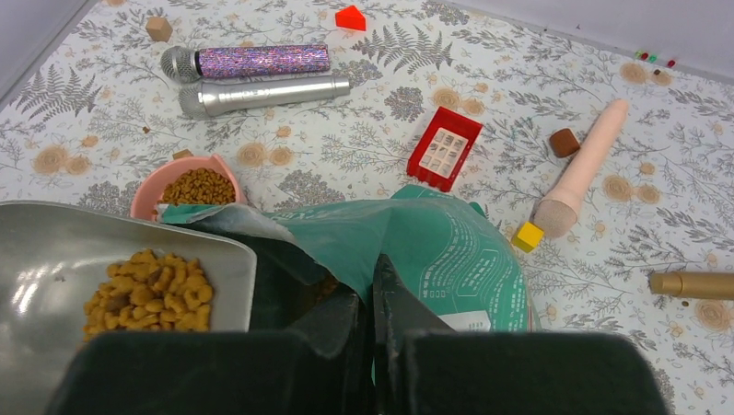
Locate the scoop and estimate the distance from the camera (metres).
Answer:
(35,293), 0.170 metres

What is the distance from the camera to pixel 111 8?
662mm

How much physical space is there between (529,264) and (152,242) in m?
0.436

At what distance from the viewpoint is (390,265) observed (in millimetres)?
131

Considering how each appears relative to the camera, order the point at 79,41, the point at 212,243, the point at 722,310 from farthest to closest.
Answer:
the point at 79,41, the point at 722,310, the point at 212,243

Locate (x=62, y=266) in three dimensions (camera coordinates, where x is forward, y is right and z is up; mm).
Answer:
(170, -130, -25)

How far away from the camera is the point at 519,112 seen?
1.873 feet

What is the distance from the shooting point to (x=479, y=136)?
55.7 centimetres

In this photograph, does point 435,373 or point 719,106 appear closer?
point 435,373

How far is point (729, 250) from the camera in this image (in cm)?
48.8

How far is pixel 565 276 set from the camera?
1.575 feet

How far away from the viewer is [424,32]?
63.1 centimetres

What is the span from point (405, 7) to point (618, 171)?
0.411 m

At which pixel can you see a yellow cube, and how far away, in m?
[529,235], 0.475 m

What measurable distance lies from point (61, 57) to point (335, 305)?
75.1 centimetres

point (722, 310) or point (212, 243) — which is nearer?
point (212, 243)

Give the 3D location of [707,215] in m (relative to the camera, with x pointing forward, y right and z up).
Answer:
(0.506, 0.445, -0.011)

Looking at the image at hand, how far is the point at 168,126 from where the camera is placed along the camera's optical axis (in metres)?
0.573

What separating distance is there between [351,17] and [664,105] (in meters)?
0.484
